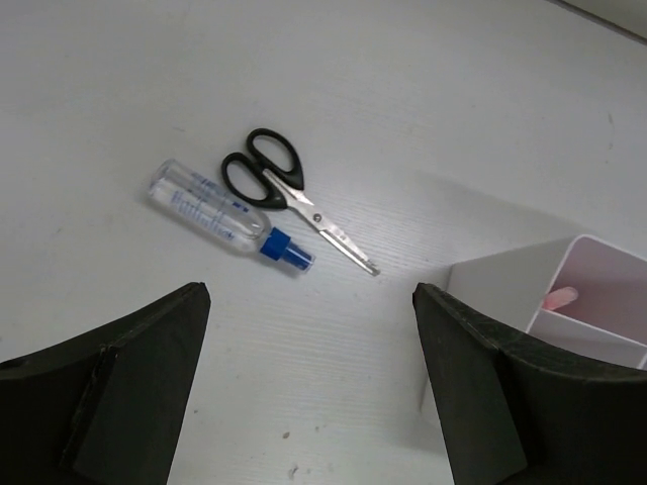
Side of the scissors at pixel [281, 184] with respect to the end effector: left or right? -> Left.
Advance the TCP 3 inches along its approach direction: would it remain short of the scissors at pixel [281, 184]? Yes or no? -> Yes.
